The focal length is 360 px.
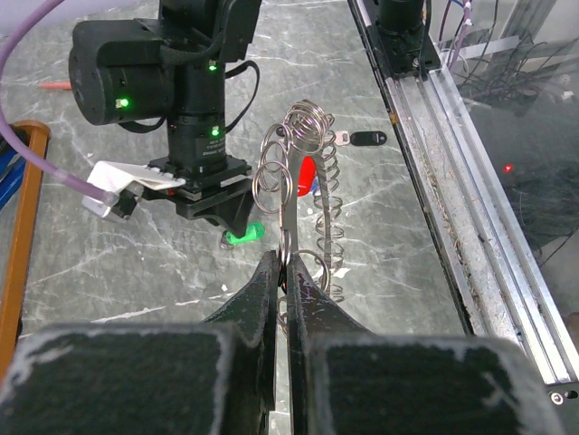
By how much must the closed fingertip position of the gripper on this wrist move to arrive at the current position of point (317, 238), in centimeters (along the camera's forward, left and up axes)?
(28.5, -3.5, -0.4)

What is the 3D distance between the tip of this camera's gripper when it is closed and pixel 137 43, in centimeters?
20.4

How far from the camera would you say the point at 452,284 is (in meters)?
0.403

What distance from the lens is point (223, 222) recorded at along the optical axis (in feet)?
1.258

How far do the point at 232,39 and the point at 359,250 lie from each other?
0.264 meters

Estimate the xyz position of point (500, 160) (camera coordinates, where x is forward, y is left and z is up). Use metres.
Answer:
(0.439, -0.265, 0.074)

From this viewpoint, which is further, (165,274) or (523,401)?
(165,274)

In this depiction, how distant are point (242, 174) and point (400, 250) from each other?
202 millimetres

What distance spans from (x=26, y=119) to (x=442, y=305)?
2.310 feet

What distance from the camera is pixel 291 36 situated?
577mm

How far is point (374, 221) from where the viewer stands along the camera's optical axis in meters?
0.434

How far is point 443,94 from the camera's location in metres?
0.487

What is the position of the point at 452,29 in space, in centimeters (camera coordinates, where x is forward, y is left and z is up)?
(54.5, -25.5, 29.6)

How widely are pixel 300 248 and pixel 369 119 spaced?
0.209 metres

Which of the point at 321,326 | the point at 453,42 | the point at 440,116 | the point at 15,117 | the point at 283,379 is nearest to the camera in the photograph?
the point at 321,326

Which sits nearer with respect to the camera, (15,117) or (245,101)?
(245,101)

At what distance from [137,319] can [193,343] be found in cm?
44.9

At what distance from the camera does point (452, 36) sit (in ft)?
1.761

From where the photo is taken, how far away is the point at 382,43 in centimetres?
52.8

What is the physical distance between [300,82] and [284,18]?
0.146 meters

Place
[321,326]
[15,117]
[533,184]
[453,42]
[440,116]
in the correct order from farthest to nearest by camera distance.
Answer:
[15,117]
[453,42]
[440,116]
[533,184]
[321,326]

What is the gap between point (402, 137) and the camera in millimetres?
495

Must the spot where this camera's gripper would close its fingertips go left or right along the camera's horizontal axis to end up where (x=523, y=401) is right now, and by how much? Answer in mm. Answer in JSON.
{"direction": "right", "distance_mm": 19}

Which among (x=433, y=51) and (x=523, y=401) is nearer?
(x=523, y=401)

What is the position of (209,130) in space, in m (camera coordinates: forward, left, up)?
(0.321, 0.072, 0.081)

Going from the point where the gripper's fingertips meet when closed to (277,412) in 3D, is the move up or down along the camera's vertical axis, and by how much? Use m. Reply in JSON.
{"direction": "down", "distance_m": 0.184}

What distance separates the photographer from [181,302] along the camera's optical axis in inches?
17.03
